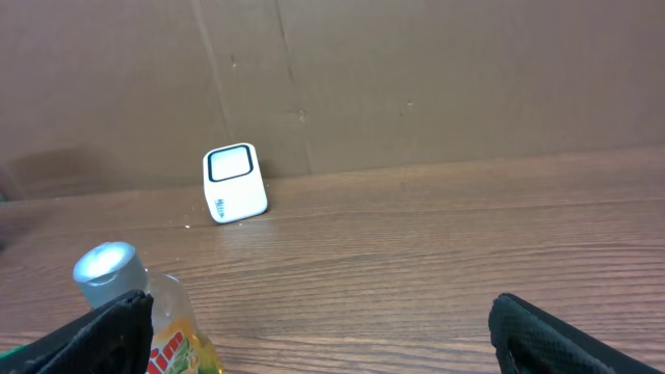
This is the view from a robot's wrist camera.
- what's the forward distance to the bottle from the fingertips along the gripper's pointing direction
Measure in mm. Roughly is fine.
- 70 millimeters.
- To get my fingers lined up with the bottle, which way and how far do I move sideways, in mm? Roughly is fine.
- Left 117 millimeters.
